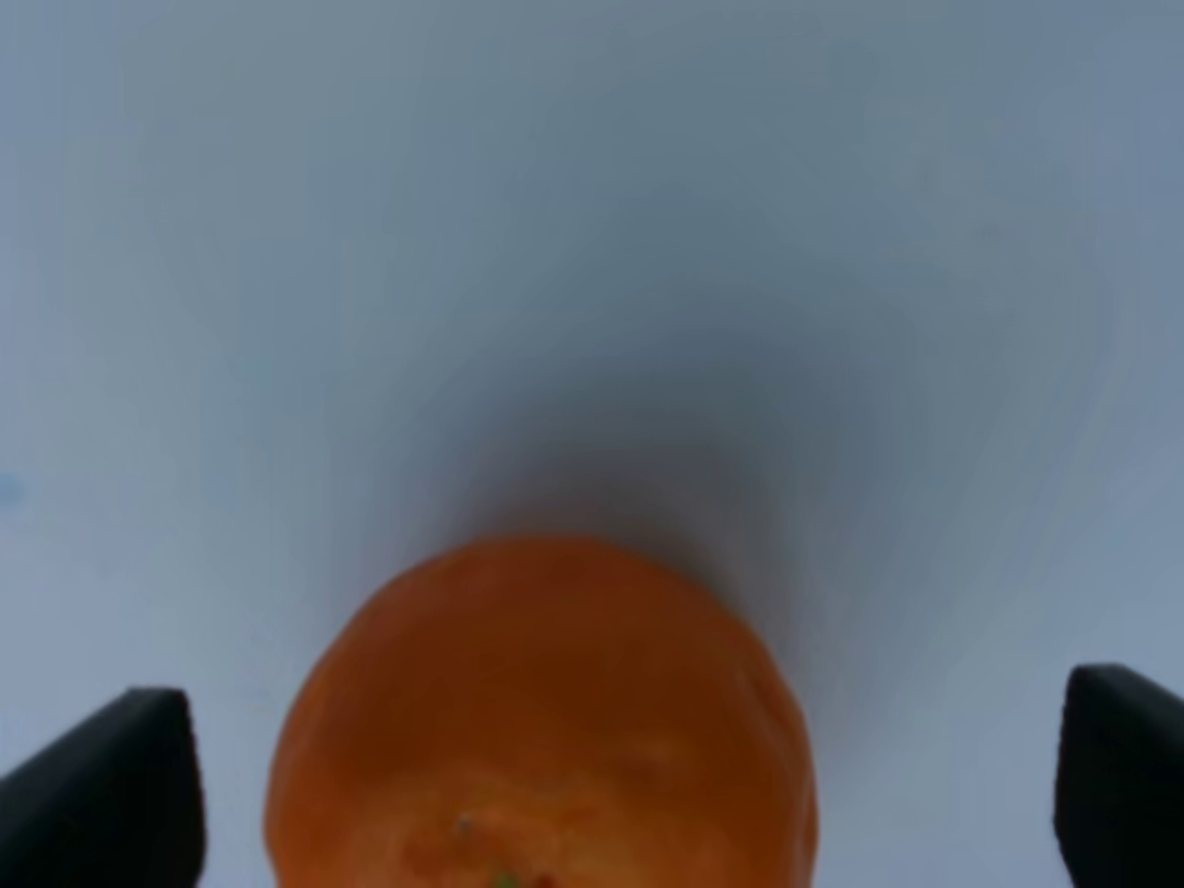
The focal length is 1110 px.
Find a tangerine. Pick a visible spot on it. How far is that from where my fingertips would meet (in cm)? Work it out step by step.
Where the fingertips would meet: at (632, 739), depth ≈ 12.0 cm
Tangerine: at (541, 722), depth ≈ 13.0 cm
Forward = object depth − fingertip depth = 13.0 − 12.0 = 1.0 cm
Right of the fingertips ≈ -1.0 cm
Down from the fingertips ≈ 0.1 cm
Straight-line distance = √(forward² + right² + down²) = √(1.0² + (-1.0)² + 0.1²) = 1.4 cm
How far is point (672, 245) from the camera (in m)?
0.16
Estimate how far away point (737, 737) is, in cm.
13.5
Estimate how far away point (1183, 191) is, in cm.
16.1
